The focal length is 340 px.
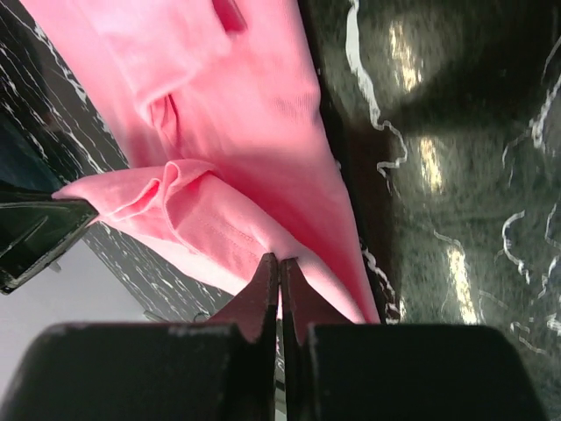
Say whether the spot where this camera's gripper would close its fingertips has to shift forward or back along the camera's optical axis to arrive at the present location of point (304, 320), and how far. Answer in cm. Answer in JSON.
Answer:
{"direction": "back", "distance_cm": 7.3}

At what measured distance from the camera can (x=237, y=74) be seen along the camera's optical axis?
16.3 centimetres

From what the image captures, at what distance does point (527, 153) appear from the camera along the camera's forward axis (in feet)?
0.398

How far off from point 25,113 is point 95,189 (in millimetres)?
290

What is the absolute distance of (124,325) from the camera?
34mm

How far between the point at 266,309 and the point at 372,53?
10.4 cm

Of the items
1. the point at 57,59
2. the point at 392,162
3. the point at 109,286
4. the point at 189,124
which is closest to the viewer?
the point at 392,162

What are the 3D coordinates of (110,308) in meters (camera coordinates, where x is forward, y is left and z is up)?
(0.842, 0.428, -0.232)

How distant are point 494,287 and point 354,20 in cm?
14.0

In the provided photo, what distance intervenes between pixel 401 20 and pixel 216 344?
4.95 inches

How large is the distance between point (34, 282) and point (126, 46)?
734 millimetres

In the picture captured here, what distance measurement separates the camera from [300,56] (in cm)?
14.2

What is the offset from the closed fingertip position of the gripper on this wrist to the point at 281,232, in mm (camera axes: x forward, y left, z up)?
(16, -1, 10)

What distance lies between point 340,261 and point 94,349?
16.9 cm

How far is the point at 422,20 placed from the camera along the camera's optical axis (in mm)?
114

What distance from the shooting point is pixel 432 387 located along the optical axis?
30mm

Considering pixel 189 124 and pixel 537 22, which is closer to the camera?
pixel 537 22

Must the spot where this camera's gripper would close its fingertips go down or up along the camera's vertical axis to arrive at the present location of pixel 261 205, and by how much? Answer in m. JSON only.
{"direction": "up", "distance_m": 0.024}

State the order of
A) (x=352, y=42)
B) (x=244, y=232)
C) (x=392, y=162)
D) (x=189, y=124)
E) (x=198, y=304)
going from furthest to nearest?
(x=198, y=304) > (x=189, y=124) > (x=244, y=232) > (x=392, y=162) > (x=352, y=42)

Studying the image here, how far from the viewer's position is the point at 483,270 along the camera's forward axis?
0.166m

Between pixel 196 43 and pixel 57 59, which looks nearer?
pixel 196 43

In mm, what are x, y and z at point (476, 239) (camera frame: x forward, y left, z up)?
(157, -89, -12)

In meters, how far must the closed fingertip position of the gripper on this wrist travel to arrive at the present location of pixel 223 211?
0.046

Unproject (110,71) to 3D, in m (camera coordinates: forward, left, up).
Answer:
(0.233, 0.119, 0.098)

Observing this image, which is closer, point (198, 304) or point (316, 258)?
point (316, 258)

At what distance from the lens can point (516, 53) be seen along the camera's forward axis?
0.105 metres

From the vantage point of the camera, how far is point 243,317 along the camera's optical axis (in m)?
0.079
